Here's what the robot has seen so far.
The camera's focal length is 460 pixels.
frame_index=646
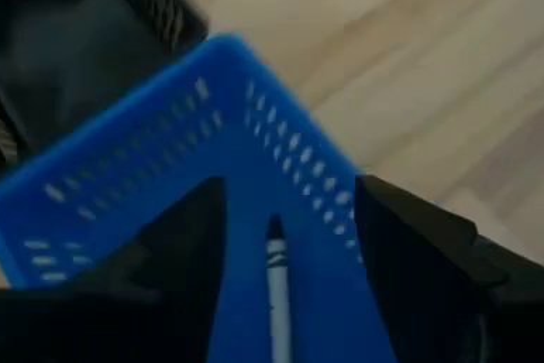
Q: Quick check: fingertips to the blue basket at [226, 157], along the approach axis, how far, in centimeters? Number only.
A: 10.1
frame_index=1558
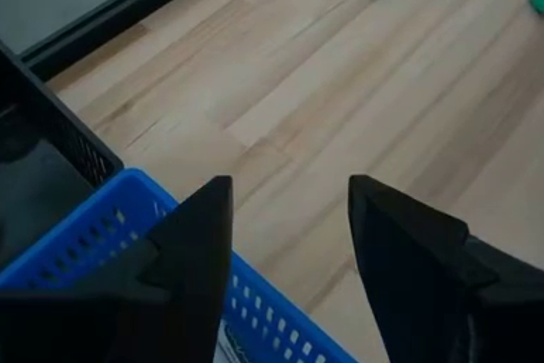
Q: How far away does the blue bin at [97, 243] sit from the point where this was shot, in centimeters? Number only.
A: 23.2
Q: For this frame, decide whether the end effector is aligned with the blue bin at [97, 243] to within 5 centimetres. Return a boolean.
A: False
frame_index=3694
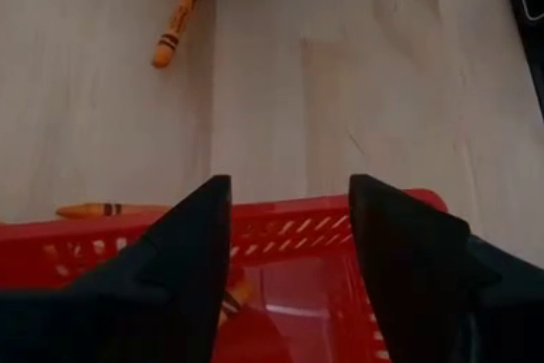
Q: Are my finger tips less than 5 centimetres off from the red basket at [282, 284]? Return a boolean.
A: False
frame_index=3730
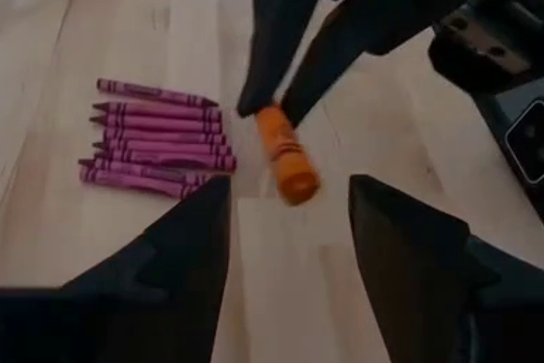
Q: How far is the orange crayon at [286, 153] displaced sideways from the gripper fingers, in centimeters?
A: left 0.4
